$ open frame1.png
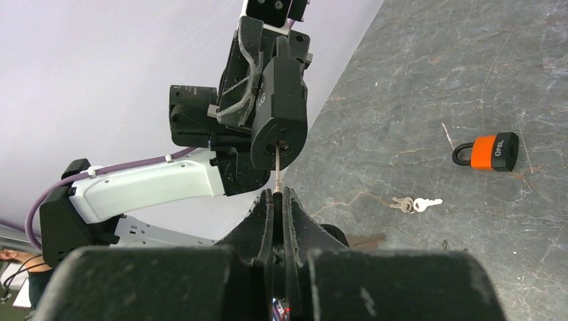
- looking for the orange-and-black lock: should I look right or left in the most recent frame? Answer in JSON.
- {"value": "right"}
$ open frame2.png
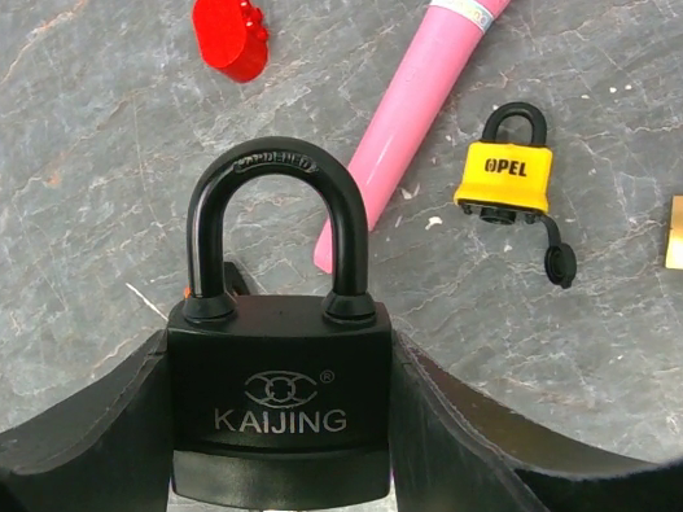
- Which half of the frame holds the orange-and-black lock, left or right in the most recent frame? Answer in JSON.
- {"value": "right"}
